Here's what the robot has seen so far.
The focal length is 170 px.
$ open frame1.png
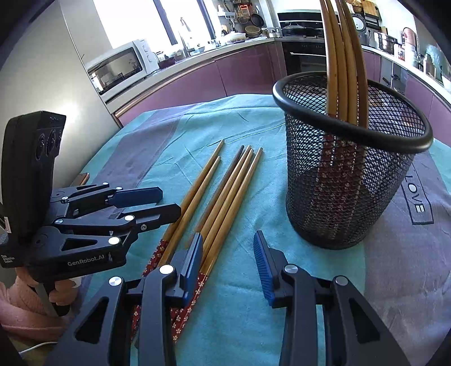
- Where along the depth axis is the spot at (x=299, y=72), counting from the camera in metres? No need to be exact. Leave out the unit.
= 1.63
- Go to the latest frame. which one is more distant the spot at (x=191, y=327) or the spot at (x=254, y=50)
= spot at (x=254, y=50)
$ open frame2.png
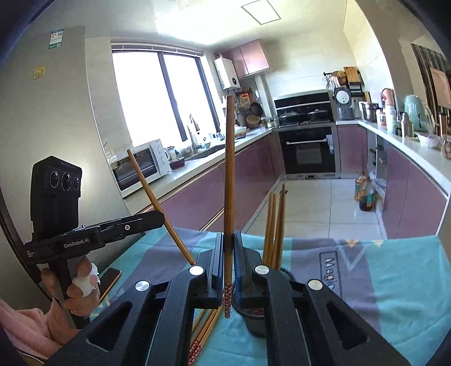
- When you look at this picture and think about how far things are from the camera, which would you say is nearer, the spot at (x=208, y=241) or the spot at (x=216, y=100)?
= spot at (x=208, y=241)
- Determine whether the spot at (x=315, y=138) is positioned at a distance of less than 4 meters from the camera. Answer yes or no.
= Yes.
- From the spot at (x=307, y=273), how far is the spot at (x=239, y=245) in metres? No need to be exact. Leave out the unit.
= 0.26
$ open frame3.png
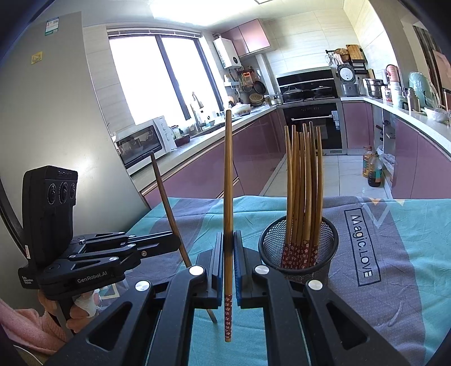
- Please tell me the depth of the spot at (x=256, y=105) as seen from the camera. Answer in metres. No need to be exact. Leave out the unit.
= 2.39
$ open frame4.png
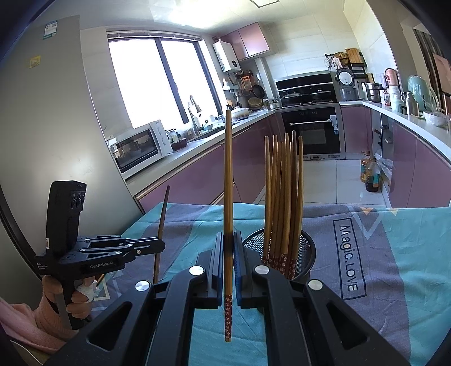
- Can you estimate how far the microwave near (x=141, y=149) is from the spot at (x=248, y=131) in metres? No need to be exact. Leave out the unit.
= 1.00
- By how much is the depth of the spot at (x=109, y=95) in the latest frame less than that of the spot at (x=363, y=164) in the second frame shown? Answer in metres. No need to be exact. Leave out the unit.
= 0.80
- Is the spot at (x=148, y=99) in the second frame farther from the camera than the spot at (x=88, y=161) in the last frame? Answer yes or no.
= Yes.
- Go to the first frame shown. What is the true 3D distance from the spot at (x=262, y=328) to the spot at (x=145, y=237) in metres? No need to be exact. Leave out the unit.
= 0.13
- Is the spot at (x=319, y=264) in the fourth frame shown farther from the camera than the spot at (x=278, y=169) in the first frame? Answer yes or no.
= Yes.
